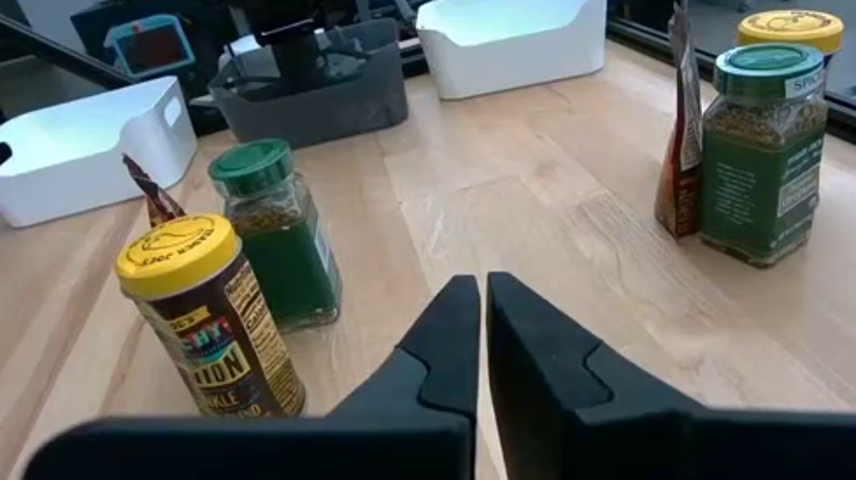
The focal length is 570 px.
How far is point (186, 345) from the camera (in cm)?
23.7
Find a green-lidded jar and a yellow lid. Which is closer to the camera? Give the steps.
Green-lidded jar: pixel (765, 116), depth ≈ 26.4 cm
Yellow lid: pixel (185, 249), depth ≈ 22.9 cm
Comparison: 22.9 < 26.4
Closer: yellow lid
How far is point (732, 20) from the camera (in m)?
3.239
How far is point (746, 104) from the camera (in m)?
0.266
